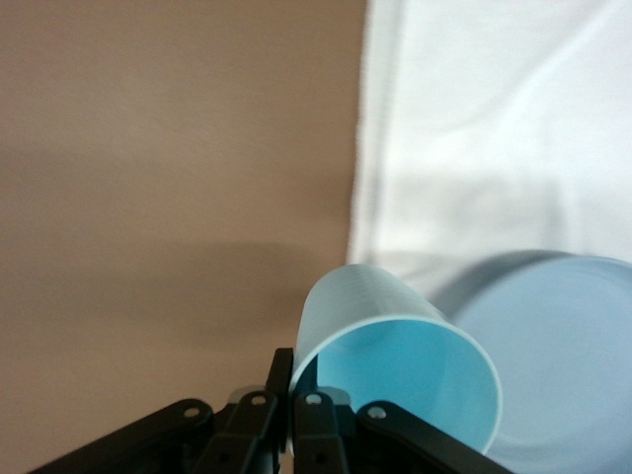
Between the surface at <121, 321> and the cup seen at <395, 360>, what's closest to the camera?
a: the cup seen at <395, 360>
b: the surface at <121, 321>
a
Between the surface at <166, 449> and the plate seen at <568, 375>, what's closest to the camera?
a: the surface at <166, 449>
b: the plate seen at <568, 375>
a
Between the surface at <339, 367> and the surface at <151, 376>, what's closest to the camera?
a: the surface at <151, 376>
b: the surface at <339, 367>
b
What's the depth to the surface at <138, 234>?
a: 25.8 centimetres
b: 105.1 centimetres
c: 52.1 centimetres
a
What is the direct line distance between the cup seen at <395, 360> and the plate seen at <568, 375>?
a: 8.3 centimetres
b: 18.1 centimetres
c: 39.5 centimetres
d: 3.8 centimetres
b
